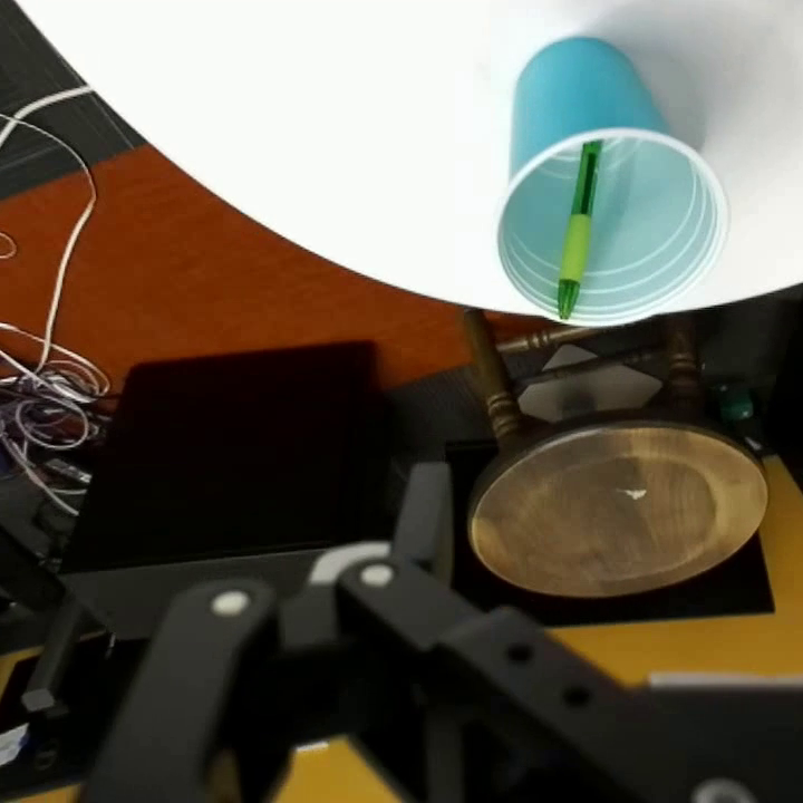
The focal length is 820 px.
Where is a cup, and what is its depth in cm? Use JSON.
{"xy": [576, 90], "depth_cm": 33.2}
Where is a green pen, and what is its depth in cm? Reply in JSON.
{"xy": [579, 228], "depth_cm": 36.0}
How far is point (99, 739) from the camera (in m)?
1.735
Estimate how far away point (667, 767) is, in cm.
7.2
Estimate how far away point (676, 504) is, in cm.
93.3
